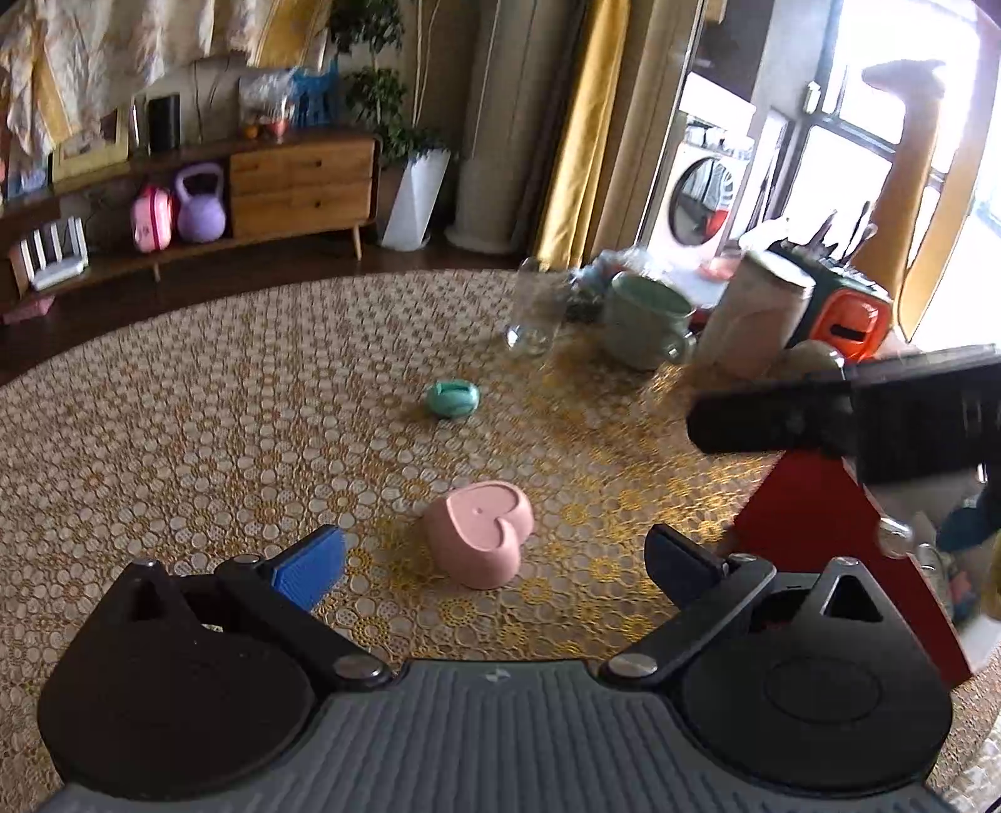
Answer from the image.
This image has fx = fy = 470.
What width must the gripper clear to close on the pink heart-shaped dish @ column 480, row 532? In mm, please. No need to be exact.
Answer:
66
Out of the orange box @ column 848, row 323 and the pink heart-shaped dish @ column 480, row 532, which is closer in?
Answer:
pink heart-shaped dish
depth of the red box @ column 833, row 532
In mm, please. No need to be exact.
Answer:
231
